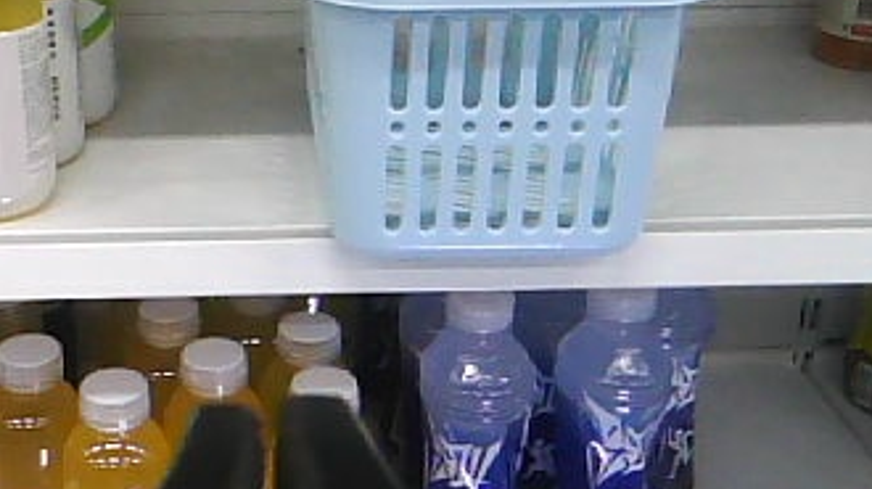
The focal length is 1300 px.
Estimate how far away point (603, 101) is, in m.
0.59
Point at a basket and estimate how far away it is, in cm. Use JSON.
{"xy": [492, 125], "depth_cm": 59.3}
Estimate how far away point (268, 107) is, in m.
0.83
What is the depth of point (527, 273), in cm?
65.7
